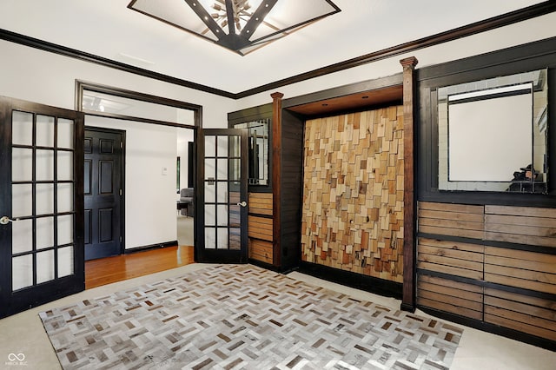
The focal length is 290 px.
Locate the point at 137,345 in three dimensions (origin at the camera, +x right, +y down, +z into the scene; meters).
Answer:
(-1.09, 1.24, 2.27)

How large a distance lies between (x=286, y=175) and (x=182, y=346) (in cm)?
247

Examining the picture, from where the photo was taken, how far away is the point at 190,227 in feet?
24.7

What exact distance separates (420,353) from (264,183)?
2.78 meters

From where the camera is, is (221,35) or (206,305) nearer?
(221,35)

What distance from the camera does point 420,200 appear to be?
113 inches

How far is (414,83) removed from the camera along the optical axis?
114 inches

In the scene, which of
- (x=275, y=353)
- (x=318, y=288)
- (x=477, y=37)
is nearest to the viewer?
(x=275, y=353)

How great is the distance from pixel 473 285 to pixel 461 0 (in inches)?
92.9

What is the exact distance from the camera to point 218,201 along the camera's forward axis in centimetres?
448

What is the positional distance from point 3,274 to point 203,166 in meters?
2.50

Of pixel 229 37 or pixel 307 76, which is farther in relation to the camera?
pixel 307 76

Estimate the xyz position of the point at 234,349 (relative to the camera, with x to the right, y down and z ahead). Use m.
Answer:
(-0.33, 1.26, 2.24)

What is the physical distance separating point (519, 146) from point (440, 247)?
3.53 feet

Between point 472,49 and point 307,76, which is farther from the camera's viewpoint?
point 307,76

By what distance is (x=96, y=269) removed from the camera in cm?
414

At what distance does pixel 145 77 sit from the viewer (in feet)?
12.8

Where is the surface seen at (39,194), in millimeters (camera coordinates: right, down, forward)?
(-2466, 94, 3023)

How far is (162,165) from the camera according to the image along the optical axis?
5.44 m

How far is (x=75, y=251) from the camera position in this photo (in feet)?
10.7

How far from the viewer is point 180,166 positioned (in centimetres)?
1011

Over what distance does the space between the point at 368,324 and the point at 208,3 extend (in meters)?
2.95

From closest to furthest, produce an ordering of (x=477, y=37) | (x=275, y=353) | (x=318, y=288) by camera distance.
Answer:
1. (x=275, y=353)
2. (x=477, y=37)
3. (x=318, y=288)
